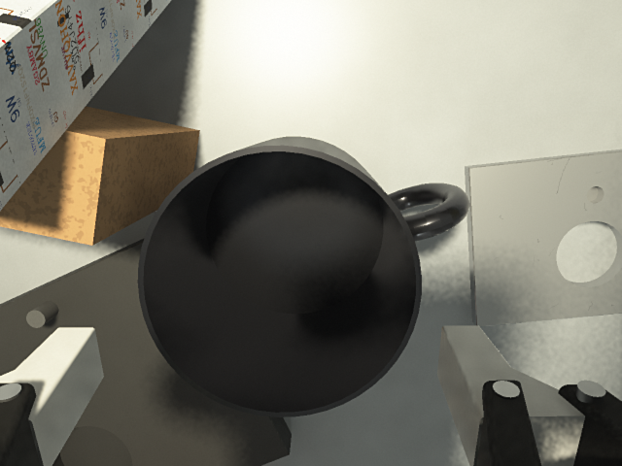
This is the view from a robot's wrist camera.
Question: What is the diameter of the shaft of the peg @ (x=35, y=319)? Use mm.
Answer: 9

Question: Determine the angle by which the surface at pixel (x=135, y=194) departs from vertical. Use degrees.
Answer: 0

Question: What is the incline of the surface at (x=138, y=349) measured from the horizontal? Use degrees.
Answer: 0

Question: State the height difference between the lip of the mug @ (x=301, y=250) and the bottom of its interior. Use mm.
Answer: 99

